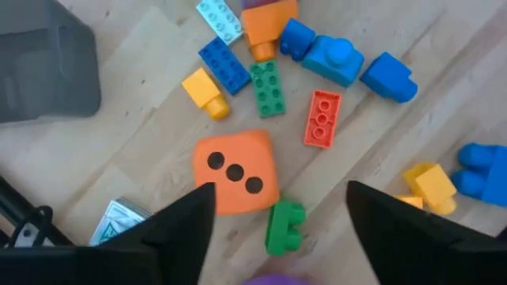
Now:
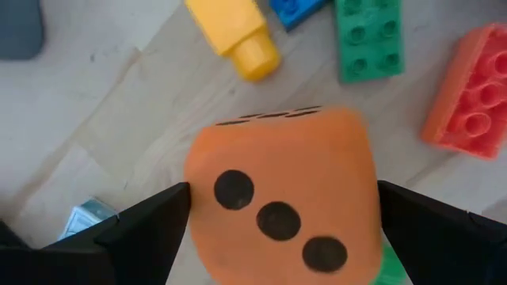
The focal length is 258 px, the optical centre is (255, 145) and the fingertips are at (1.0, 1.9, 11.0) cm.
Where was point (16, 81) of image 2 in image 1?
[77, 130]
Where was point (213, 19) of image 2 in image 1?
[196, 92]
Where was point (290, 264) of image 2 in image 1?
[240, 190]
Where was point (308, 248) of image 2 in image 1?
[247, 182]
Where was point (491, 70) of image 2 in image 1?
[319, 108]
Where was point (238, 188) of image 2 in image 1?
[217, 159]
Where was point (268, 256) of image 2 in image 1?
[230, 188]
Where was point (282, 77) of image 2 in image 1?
[232, 118]
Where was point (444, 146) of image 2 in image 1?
[308, 143]
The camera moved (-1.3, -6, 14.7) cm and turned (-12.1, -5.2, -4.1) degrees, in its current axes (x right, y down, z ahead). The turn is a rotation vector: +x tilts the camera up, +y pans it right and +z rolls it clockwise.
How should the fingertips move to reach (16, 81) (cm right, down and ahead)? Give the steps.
Match in image 1: (77, 130)
Lens distortion: small
Corrected for the turn = (77, 130) rotated by (12.1, 5.2, 4.1) degrees = (107, 64)
Parallax in x = 107 - 16 = 91 px
Pixels from centre = 107 - 255 = -148 px
Depth = (focal length * move right - pixels from centre * move ahead) / parallax = (258 * (-1.3) - (-148) * 14.7) / 91 = (-335.4 - (-2175.6)) / 91 = 1840.2 / 91 = 20.2 cm
Right of the camera: about -19.0 cm
Down from the camera: about -5.0 cm
Offset = (right, down, depth) - fingertips = (-19.0, -5.0, 20.2) - (1.0, 1.9, 11.0) = (-20.0, -6.9, 9.2) cm
Would the fingertips close on that exact spot? no
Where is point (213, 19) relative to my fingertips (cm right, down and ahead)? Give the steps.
Match in image 1: (196, 92)
Lens distortion: small
Corrected for the turn = (196, 92) rotated by (12.1, 5.2, 4.1) degrees = (223, 30)
Parallax in y = 30 - 19 = 11 px
Pixels from centre = 30 - 145 = -115 px
Depth = (focal length * move down - pixels from centre * move ahead) / parallax = (258 * (-6) - (-115) * 14.7) / 11 = (-1548 - (-1690.5)) / 11 = 142.5 / 11 = 13.0 cm
Right of the camera = (x - centre x) * depth / focal length = (213 - 255) * 13.0 / 258 = -2.1 cm
Down from the camera = (y - centre y) * depth / focal length = (19 - 145) * 13.0 / 258 = -6.3 cm
Offset = (right, down, depth) - fingertips = (-2.1, -6.3, 13.0) - (1.0, 1.9, 11.0) = (-3.1, -8.2, 2.0) cm
Would the fingertips close on that exact spot? no
